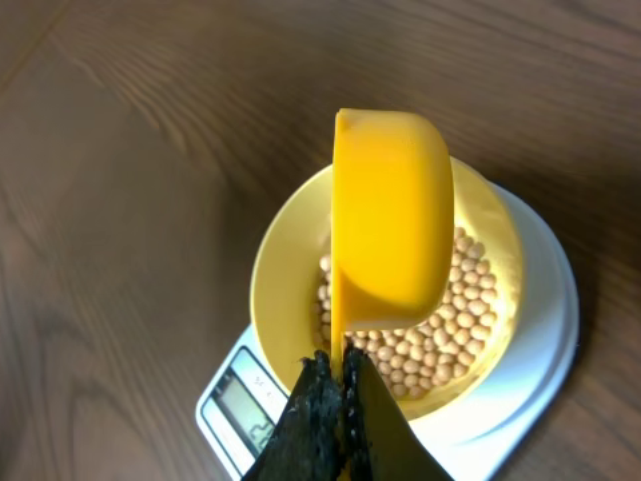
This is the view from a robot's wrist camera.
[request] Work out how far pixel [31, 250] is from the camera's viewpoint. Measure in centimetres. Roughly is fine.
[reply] 48 centimetres
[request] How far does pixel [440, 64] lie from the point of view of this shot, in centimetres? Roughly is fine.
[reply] 31 centimetres
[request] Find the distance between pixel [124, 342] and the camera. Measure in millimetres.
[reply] 359 millimetres
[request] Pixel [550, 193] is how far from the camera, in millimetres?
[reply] 239 millimetres
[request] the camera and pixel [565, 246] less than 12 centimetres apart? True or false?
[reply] false
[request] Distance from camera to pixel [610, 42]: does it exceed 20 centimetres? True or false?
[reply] true
